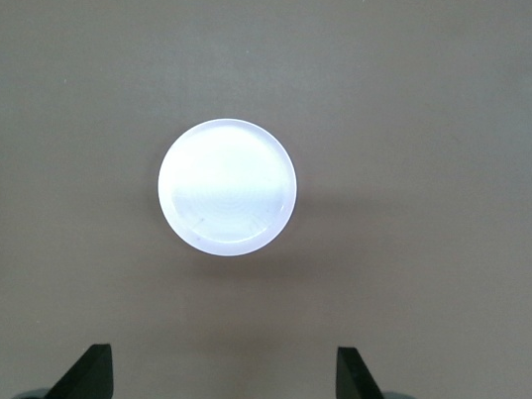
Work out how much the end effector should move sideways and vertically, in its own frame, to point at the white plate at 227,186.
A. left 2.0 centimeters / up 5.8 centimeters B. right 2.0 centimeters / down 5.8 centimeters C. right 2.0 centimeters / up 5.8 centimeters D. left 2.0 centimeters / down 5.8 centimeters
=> A.
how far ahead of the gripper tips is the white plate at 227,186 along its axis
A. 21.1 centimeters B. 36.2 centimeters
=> B.
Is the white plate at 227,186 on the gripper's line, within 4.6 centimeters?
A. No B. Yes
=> A.
